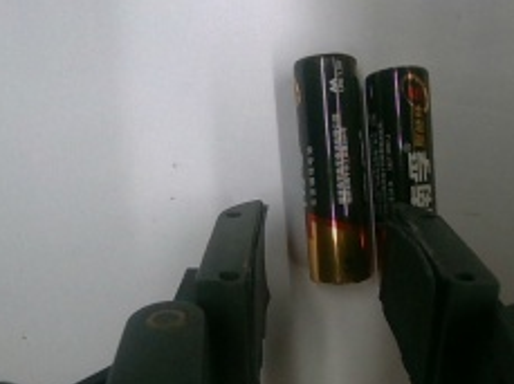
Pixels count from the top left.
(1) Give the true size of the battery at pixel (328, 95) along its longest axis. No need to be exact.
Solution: 47 millimetres
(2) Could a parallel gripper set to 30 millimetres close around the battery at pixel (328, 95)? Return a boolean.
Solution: true
